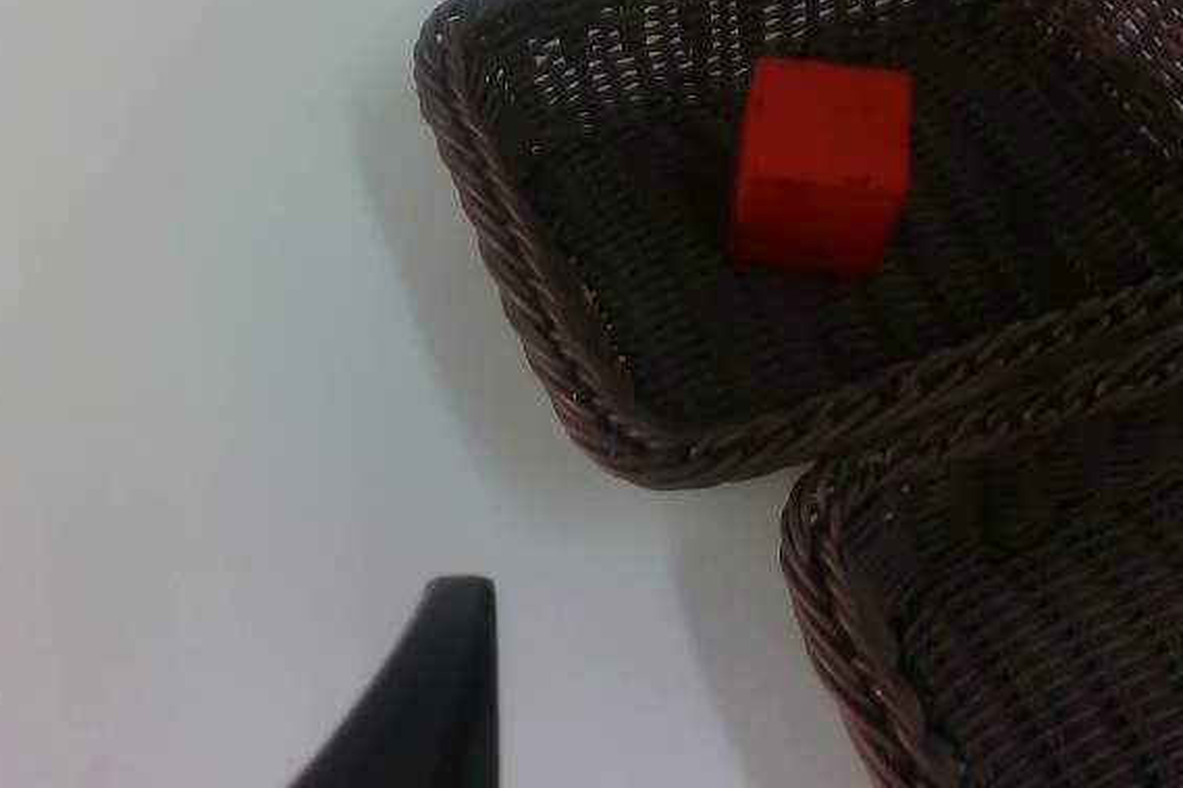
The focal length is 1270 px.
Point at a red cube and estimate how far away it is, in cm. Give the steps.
Pixel: (822, 165)
Endpoints: (813, 265), (834, 63)
Apparent size = √((834 − 813)² + (265 − 63)²) = 203 px
Real size ≈ 6.7 cm
Distance from the camera = focal length × real size / apparent size = 1270 × 6.7 / 203 = 41.9 cm
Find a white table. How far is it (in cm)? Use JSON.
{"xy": [123, 206], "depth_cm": 46.5}
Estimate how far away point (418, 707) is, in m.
0.090
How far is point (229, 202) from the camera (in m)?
0.466
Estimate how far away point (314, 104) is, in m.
0.490
